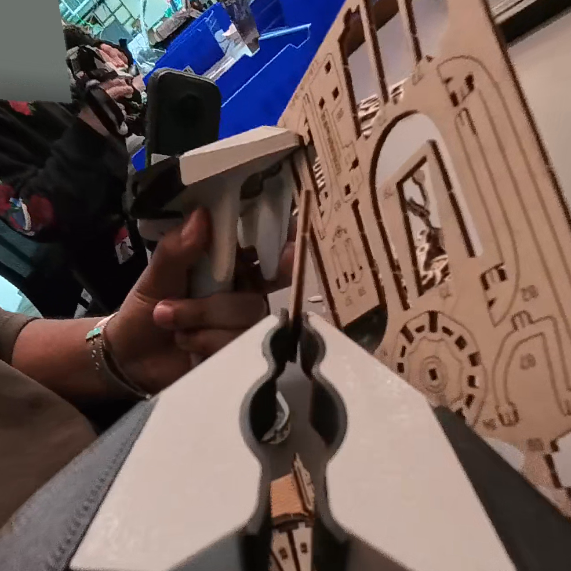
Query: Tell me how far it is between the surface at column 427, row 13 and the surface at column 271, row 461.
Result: Roughly 69.3 centimetres.
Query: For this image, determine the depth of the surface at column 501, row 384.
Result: Roughly 10.5 centimetres.
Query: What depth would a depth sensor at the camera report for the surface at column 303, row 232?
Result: Roughly 17.9 centimetres.
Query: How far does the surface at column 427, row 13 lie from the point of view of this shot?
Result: Roughly 72.9 centimetres.
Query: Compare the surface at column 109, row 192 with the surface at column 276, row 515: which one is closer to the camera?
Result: The surface at column 276, row 515.
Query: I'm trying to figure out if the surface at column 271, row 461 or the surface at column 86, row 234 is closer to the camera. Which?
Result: The surface at column 271, row 461.
